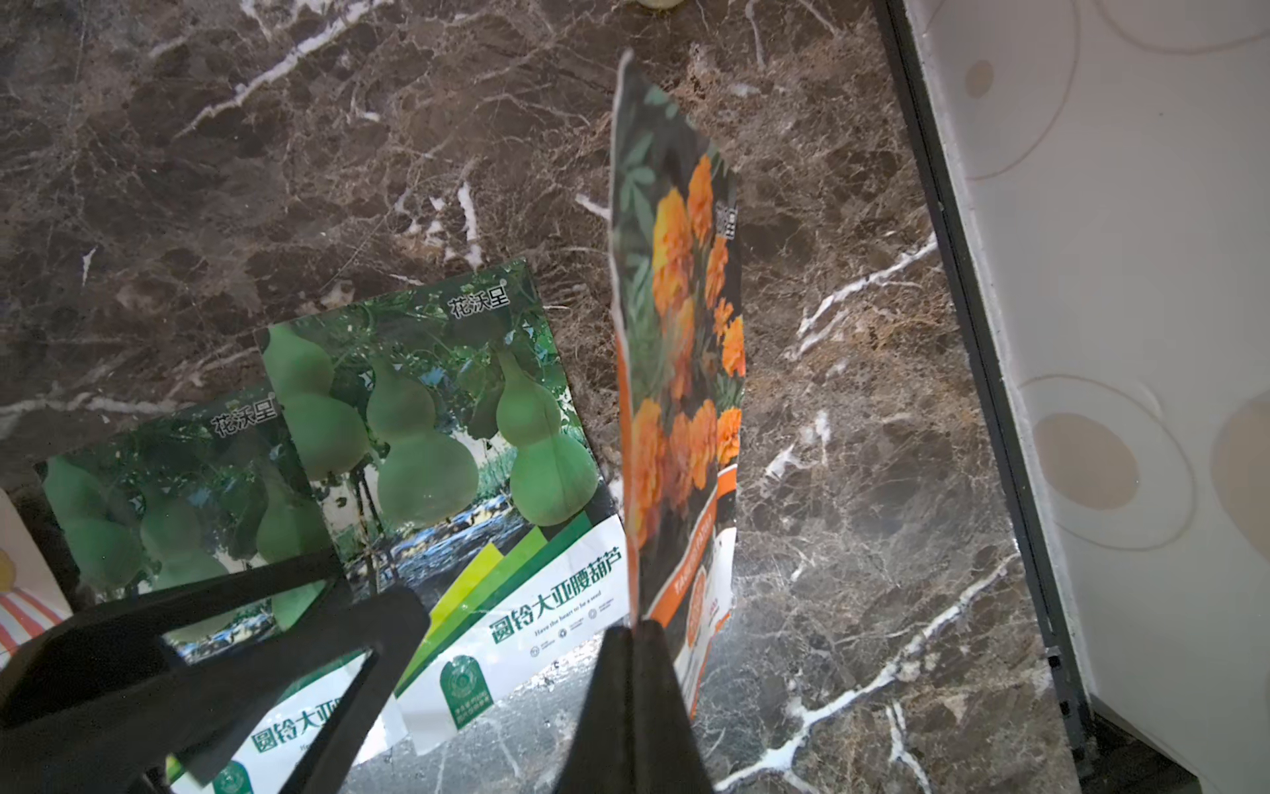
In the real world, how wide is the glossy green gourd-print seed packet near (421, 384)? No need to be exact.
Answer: 12 cm
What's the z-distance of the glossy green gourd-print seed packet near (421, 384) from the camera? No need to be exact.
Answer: 21 cm
